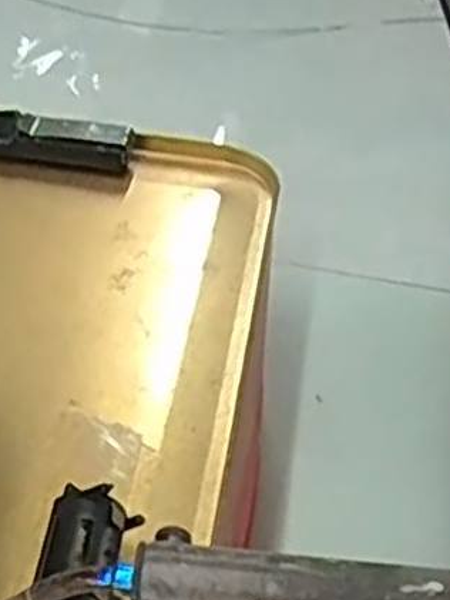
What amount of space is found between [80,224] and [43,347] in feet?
0.19

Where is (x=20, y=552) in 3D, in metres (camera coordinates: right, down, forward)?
(-0.045, 0.055, 0.209)

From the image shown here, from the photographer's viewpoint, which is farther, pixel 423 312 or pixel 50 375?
pixel 423 312

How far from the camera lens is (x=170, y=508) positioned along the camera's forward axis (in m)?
0.22

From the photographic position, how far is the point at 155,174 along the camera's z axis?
12.54 inches

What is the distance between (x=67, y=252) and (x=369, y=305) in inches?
5.18

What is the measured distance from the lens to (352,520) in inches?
12.05

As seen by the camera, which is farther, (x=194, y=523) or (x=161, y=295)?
(x=161, y=295)

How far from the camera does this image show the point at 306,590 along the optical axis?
15.4 cm

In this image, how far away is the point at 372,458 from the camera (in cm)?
32.6

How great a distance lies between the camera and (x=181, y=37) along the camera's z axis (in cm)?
49.7

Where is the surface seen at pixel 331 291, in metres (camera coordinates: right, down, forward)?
(0.040, -0.003, 0.378)

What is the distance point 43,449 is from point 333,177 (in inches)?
10.20

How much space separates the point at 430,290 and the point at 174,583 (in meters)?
0.25

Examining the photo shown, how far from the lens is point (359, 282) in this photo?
1.265 ft

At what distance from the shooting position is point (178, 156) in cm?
32.2

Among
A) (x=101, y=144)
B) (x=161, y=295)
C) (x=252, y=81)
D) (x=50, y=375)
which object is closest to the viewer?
(x=50, y=375)

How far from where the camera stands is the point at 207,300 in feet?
0.90

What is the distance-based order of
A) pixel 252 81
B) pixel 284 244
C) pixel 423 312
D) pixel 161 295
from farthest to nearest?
pixel 252 81 → pixel 284 244 → pixel 423 312 → pixel 161 295

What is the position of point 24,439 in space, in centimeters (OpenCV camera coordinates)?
(-4.9, 3.4, 23.3)

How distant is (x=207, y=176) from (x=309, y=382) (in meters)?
0.08

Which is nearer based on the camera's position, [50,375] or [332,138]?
[50,375]
